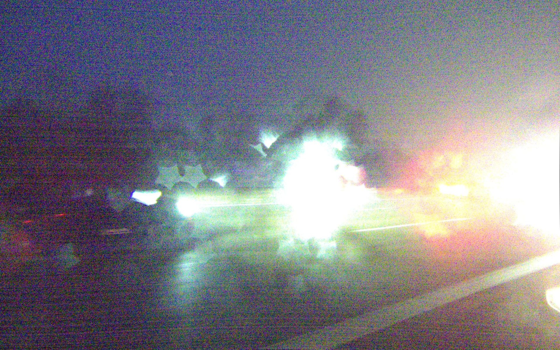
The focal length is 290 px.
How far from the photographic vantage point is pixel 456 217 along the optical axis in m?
11.0

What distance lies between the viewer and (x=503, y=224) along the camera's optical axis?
9756mm

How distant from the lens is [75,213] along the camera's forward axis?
5318 millimetres

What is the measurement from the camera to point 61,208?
5120 mm

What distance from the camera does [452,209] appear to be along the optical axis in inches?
524

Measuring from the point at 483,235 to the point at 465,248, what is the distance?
1741 millimetres

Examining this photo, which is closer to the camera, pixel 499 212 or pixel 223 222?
pixel 223 222

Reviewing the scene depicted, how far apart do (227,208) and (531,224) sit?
1102cm

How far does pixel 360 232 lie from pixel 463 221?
482cm

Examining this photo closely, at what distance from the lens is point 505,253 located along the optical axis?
5793 mm

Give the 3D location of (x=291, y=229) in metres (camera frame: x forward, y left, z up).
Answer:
(8.10, -0.27, -1.41)

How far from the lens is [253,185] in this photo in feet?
53.1

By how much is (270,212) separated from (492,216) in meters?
8.76

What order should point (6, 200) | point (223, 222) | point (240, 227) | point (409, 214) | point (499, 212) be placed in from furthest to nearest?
1. point (499, 212)
2. point (409, 214)
3. point (223, 222)
4. point (240, 227)
5. point (6, 200)

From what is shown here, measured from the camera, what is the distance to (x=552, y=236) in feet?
24.8

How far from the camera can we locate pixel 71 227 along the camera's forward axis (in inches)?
208

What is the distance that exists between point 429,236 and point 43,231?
843cm

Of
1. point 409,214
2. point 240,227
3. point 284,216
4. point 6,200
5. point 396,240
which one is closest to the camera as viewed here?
point 6,200

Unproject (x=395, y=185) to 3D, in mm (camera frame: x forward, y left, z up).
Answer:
(22634, -8971, -646)

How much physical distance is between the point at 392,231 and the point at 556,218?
818 centimetres

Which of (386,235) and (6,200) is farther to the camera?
(386,235)

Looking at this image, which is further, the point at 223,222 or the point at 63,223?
the point at 223,222

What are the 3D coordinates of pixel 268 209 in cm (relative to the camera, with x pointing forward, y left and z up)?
(1195, 58, -131)
